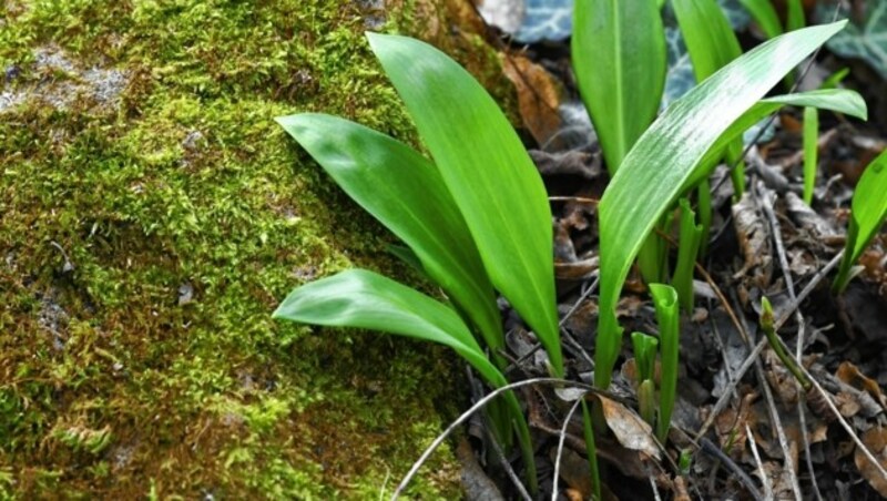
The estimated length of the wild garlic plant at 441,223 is 7 inches.
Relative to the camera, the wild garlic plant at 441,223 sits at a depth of 23 inches.
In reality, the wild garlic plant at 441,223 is 5 inches wide.
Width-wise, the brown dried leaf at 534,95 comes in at 1 inch.
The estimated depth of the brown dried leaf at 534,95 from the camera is 30 inches.
